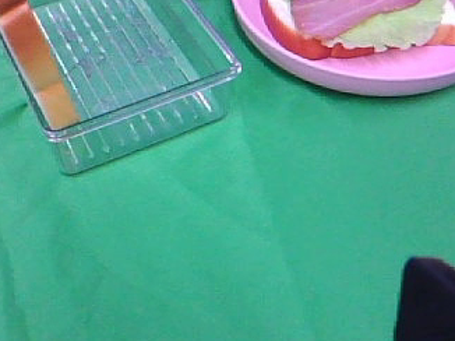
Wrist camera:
To tow the bacon over to the lettuce, which way should the robot drag it, right or left?
[A] left
[B] right
-> B
If a robot that mixes up left and right were told to grab the one on the right in this view, which of the bacon or the lettuce would it grab?
[A] the lettuce
[B] the bacon
-> B
